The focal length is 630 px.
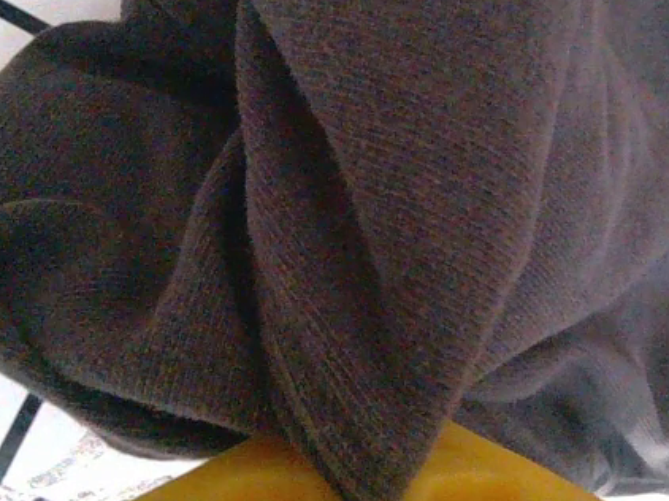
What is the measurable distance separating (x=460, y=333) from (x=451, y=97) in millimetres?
26

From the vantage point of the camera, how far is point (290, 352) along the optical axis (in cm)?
7.1

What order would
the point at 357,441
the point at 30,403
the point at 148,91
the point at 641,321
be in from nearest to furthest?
the point at 357,441 < the point at 148,91 < the point at 30,403 < the point at 641,321

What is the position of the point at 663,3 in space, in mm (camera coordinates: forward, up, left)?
(177, 72, -97)

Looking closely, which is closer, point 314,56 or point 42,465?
point 314,56

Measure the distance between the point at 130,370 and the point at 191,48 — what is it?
0.250 feet

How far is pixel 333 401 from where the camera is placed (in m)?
0.069

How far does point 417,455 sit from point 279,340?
0.020 m

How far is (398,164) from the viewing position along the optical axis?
0.068 metres

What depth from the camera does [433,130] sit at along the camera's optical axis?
68 mm

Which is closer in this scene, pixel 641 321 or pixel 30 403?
pixel 30 403

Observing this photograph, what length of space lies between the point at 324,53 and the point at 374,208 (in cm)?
1.8

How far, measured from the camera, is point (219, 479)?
73 millimetres

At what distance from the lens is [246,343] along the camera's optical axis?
0.079 m

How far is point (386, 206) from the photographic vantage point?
0.069 m

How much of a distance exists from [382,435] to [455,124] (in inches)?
1.36

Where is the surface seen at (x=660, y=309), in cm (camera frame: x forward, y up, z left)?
(18.5, -1.8, -9.7)

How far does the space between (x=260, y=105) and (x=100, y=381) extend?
0.128ft

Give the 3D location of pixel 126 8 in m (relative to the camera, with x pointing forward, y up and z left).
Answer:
(0.132, 0.052, 0.044)

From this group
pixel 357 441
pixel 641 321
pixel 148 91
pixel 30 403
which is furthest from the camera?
pixel 641 321

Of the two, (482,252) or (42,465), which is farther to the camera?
(42,465)

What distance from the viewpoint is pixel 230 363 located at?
77 millimetres

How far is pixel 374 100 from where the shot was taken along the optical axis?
68 mm
